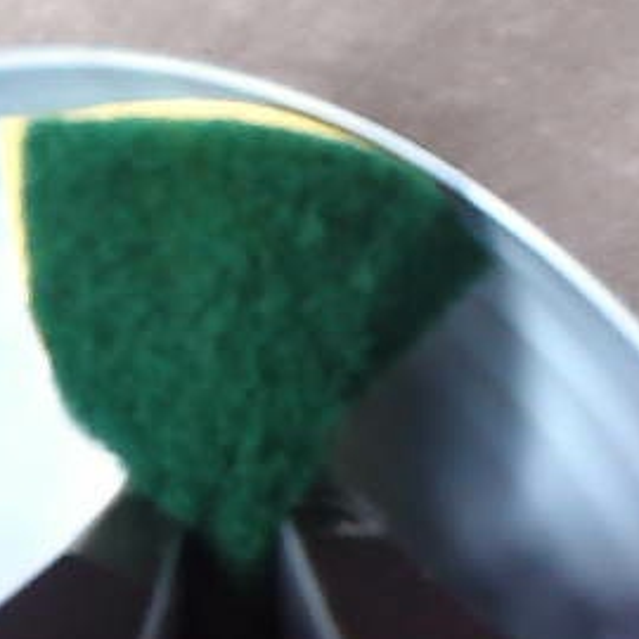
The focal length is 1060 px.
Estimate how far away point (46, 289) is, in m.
0.113
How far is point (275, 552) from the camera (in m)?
0.103
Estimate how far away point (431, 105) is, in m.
0.364
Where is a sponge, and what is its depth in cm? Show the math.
Location: (233, 261)
Edges: (1, 121), (359, 393)
Size in the image = √((359 - 1)² + (393 - 121)²) = 450 px
Real size ≈ 5.1 cm
Depth = focal length × real size / size in the image = 1060 × 5.1 / 450 = 12.0 cm
